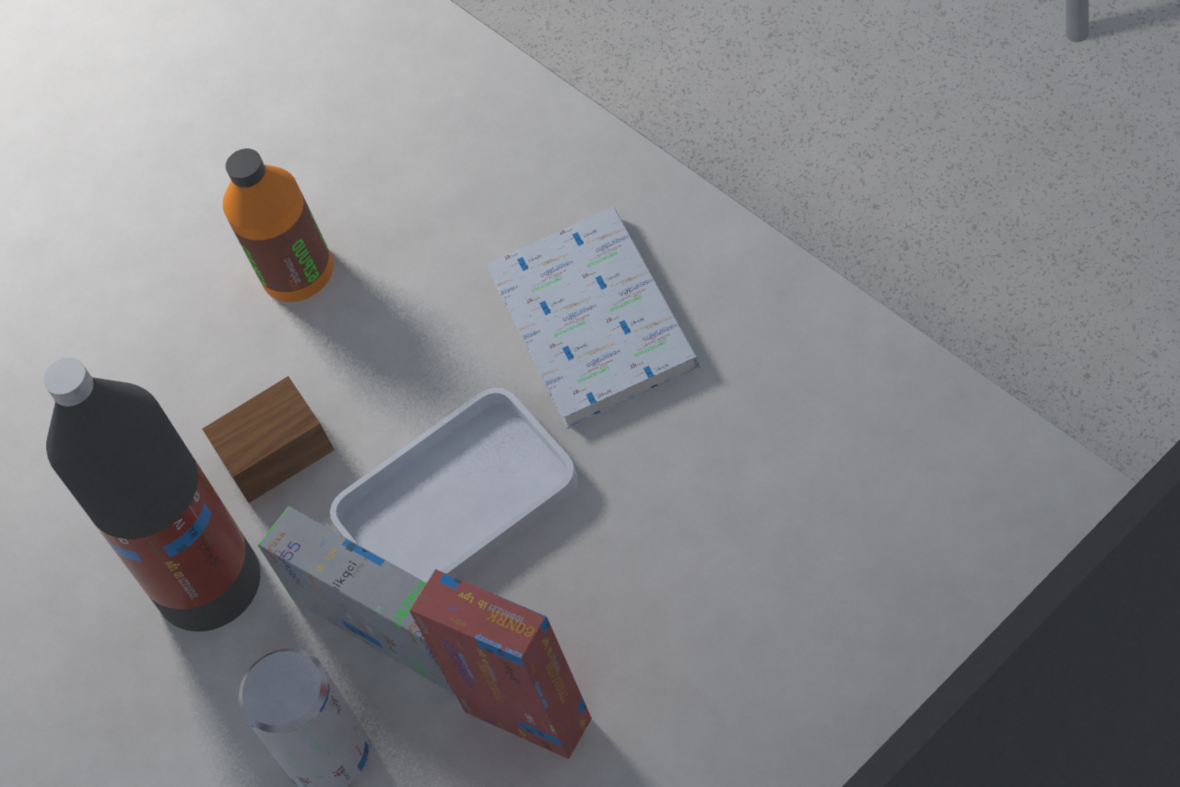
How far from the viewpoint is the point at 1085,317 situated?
2.649 meters

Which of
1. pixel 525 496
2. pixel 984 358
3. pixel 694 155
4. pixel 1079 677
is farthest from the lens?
pixel 694 155

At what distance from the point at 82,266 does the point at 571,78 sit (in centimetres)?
105.0

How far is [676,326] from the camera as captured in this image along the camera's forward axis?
6.207 ft

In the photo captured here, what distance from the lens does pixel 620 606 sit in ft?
5.855

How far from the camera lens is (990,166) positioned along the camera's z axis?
2784 mm

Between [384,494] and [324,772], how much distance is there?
257 mm

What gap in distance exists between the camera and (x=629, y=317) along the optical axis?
1.905m

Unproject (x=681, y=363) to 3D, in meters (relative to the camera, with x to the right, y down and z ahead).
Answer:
(0.074, -0.024, 1.873)

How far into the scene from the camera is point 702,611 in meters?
1.770

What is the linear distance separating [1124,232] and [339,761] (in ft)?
4.439

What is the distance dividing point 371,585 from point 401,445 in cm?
20.2

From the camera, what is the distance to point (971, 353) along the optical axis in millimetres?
2652

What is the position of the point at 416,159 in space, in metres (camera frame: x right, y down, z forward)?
(-0.153, -0.206, 2.056)

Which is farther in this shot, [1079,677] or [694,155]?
[694,155]

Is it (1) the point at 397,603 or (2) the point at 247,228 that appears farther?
(2) the point at 247,228

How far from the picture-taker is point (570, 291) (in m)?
1.930

